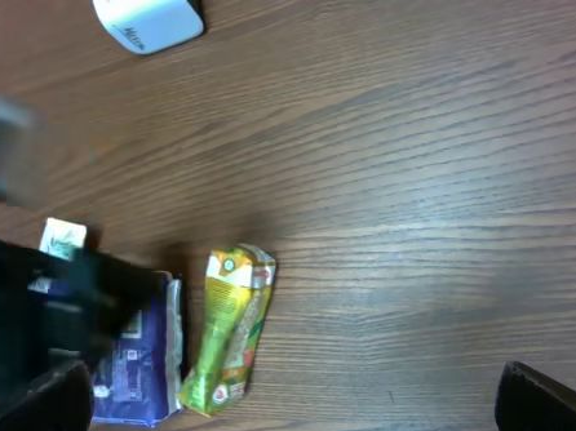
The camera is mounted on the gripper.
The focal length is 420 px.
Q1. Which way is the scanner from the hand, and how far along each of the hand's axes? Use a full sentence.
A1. Relative to the gripper's fingertips, the scanner is positioned 14.1 cm to the left, 9.0 cm up and 36.9 cm forward.

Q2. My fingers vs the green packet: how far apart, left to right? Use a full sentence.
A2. Measured left/right from the fingertips, the green packet sits 5.3 cm to the left.

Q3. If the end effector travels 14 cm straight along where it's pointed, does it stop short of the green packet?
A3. yes

